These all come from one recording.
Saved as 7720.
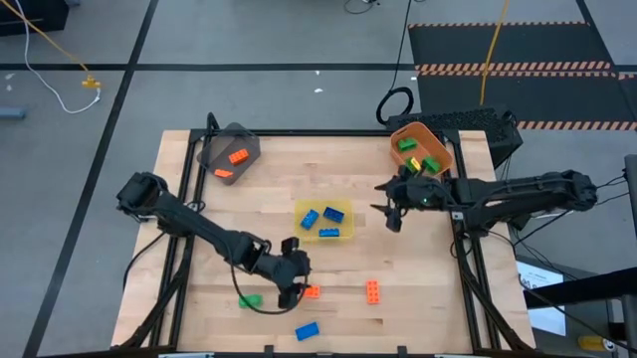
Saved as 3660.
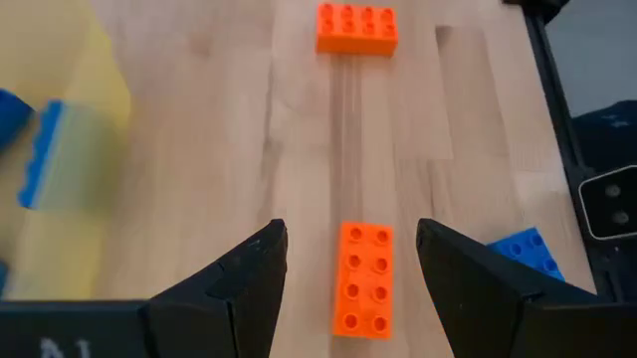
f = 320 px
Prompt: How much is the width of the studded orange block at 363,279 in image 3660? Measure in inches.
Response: To grasp the studded orange block at 363,279 in image 3660, the gripper must open about 1.3 inches.

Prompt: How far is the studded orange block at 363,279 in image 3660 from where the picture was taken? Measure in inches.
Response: The range from the camera to the studded orange block at 363,279 in image 3660 is 7.0 inches.

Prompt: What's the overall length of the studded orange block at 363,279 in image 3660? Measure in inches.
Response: Based on the photo, the length of the studded orange block at 363,279 in image 3660 is estimated at 2.4 inches.

